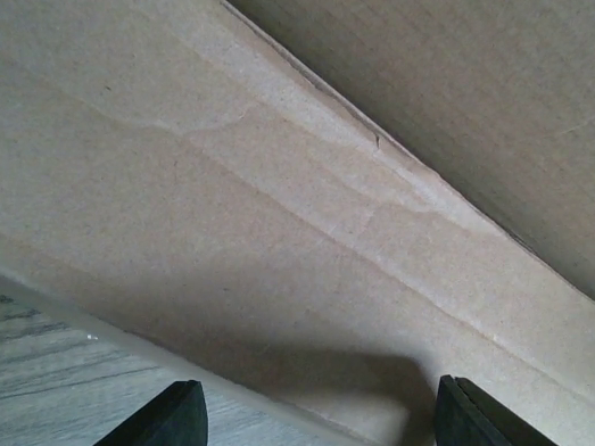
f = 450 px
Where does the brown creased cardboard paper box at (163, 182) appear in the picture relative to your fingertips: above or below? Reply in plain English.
The brown creased cardboard paper box at (163, 182) appears above the fingertips in the picture.
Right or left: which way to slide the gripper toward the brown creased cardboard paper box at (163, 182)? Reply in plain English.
The side of the gripper that the brown creased cardboard paper box at (163, 182) is on is the left.
